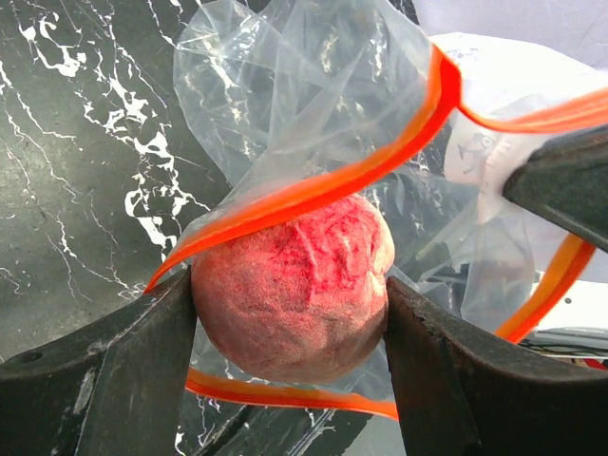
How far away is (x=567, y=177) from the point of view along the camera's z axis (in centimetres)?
13.0

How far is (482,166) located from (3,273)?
0.931ft

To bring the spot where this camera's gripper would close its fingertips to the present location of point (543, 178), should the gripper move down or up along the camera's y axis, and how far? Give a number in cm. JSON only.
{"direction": "up", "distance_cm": 3.6}

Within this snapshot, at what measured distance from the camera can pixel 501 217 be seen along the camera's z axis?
148 mm

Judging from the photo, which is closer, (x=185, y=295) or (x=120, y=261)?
(x=185, y=295)

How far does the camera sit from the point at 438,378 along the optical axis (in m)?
0.09

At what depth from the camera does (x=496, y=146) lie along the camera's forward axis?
13.6 centimetres

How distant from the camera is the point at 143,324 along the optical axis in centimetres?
9.5

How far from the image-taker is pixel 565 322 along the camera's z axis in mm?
426

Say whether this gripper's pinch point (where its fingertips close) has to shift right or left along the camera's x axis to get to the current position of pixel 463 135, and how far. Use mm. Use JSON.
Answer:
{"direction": "right", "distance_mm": 59}

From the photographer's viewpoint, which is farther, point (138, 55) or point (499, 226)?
point (138, 55)

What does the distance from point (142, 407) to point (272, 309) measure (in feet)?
0.12

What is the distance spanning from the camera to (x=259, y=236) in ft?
0.38

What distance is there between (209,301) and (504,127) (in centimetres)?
10.3

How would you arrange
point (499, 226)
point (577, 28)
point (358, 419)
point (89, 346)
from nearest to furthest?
1. point (89, 346)
2. point (499, 226)
3. point (358, 419)
4. point (577, 28)

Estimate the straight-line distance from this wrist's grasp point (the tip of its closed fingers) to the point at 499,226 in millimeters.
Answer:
80

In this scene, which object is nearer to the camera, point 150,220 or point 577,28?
point 150,220

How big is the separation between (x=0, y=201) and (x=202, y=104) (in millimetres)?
178

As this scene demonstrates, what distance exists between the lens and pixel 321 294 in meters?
0.11

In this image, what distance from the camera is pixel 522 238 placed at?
0.499 feet

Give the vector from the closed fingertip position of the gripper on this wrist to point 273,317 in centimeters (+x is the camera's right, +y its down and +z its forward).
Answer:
(-0.3, 0.4, -4.0)

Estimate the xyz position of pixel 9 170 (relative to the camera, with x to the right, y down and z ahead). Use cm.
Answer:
(-19.4, -3.8, 26.4)

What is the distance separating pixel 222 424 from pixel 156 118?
0.27 meters

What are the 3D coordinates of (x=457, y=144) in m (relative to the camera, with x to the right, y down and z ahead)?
(0.052, -0.028, 0.141)

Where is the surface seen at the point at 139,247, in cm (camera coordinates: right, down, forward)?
(-12.9, 1.5, 31.8)

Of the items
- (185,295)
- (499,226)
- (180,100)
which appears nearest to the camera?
(185,295)

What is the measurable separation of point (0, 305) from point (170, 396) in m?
0.21
